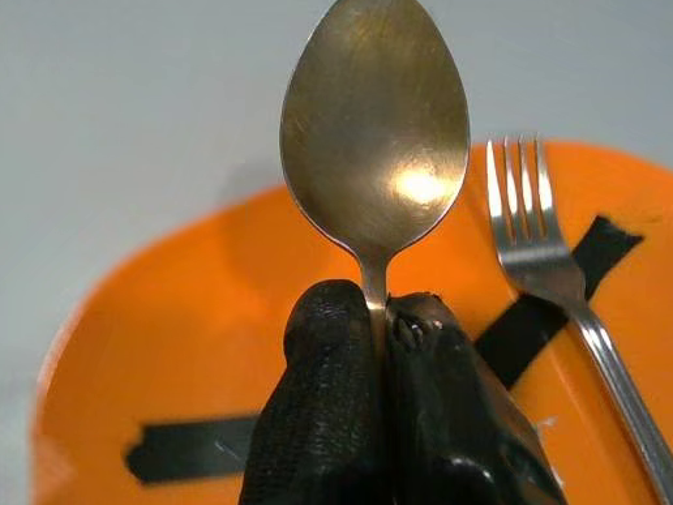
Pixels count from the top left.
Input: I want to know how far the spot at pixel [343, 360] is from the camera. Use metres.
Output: 0.072 metres.
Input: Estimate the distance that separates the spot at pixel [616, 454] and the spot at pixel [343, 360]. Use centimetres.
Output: 11.5 centimetres.
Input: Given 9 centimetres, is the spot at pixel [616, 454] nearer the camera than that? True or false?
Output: False.
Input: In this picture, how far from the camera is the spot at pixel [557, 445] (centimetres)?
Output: 14.9 centimetres.
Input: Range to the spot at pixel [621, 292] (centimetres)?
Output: 17.3 centimetres.
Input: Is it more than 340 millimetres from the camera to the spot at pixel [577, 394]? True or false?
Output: False.
